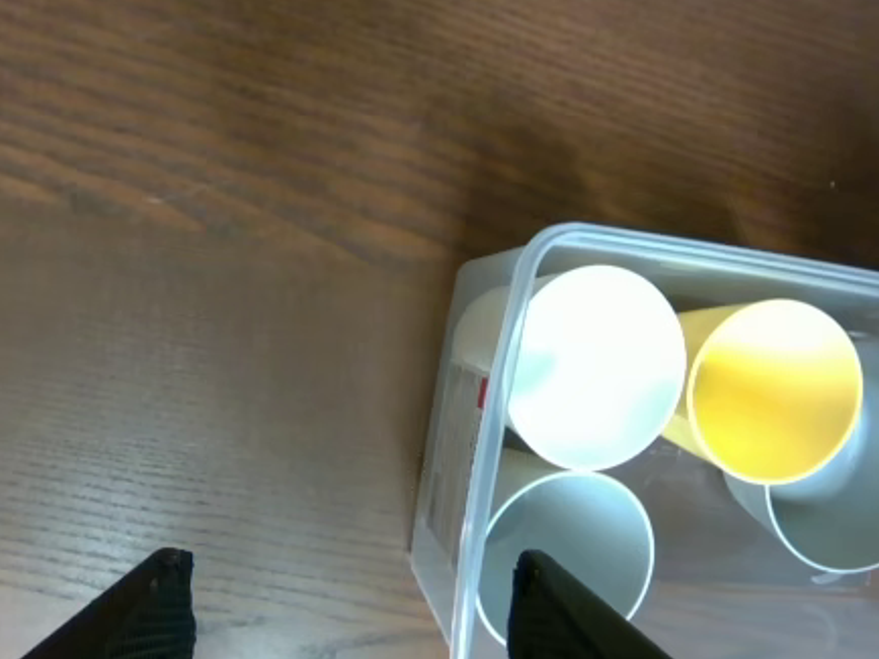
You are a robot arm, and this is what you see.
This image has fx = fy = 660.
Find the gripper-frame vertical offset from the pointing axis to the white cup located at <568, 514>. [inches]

5 in down

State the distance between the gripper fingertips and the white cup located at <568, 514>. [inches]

9 in

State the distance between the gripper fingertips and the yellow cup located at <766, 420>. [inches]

11 in

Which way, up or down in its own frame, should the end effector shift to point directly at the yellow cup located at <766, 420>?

down

